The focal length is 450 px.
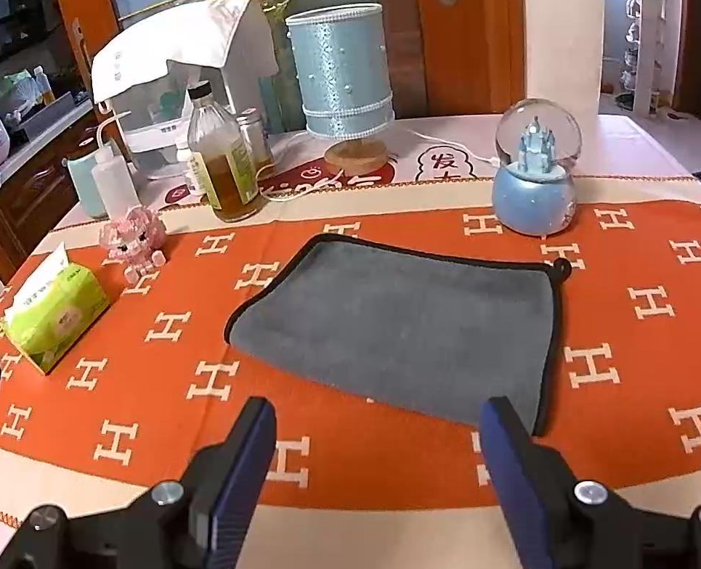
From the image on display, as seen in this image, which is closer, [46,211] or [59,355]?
[59,355]

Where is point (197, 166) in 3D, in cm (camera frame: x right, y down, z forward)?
(-20.7, -15.8, 56.1)

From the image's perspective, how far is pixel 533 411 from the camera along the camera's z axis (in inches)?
12.18

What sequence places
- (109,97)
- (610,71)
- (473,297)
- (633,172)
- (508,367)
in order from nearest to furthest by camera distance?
1. (508,367)
2. (473,297)
3. (633,172)
4. (109,97)
5. (610,71)

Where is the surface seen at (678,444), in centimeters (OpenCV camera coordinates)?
(26.1, 12.9, 26.7)

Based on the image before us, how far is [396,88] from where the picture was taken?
81.5 cm

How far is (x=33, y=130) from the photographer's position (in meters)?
1.411

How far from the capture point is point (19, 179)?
1.302m

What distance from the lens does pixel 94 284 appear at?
0.492 m

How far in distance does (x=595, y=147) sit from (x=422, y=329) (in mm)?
486

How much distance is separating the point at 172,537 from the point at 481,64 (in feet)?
2.800

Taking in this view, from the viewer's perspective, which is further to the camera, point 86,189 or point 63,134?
point 63,134

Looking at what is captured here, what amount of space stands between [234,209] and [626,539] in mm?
600

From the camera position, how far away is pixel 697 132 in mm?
2167

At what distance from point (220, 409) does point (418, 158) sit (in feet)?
1.588

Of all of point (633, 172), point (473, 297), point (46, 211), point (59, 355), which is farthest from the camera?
point (46, 211)

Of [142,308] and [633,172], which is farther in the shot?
[633,172]

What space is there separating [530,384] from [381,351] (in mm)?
134

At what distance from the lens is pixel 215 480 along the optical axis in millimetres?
83

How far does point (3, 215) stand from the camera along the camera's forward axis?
4.013 ft

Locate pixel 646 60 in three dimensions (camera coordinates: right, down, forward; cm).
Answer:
(196.6, -153.0, 222.0)

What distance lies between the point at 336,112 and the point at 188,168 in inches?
10.35

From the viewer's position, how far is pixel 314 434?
348mm
